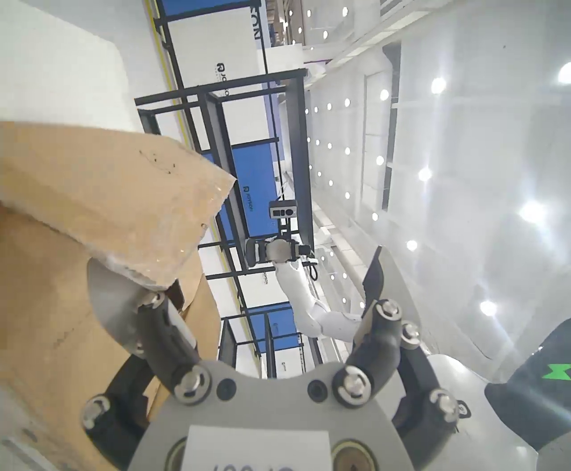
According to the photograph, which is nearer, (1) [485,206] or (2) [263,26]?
(2) [263,26]

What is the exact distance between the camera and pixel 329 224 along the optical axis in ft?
21.571

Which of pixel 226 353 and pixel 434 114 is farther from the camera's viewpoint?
pixel 434 114

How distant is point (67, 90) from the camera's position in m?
0.322

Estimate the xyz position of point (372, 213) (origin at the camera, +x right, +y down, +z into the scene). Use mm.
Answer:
(2623, -685, 5565)

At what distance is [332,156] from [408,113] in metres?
2.251

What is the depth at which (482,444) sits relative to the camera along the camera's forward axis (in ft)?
0.957

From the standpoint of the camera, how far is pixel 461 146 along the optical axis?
3.447 m

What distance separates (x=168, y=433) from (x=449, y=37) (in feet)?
17.437

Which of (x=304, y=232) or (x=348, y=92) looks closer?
(x=304, y=232)

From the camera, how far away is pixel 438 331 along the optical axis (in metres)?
4.538

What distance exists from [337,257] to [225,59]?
5.192m

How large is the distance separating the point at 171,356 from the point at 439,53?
5312 millimetres

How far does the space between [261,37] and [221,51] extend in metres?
0.481

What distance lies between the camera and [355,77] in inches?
183.37

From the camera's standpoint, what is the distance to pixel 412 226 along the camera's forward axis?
4695mm

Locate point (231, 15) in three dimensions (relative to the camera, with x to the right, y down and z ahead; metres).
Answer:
(-0.444, -2.393, 2.126)

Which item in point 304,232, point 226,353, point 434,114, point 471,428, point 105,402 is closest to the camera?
point 105,402

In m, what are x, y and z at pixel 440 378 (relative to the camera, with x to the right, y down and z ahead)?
(0.332, 0.274, 0.397)

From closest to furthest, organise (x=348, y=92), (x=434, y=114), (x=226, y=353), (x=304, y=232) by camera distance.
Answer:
(x=304, y=232) < (x=226, y=353) < (x=434, y=114) < (x=348, y=92)

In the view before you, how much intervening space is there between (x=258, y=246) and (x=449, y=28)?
510.9cm

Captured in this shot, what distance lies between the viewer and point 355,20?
3.711m

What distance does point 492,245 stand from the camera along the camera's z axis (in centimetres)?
347.8
